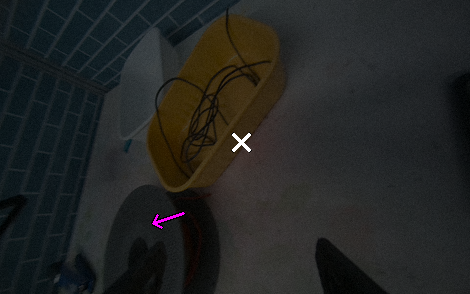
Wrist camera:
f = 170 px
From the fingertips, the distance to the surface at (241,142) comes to 164mm.
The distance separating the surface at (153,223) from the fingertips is 193mm.
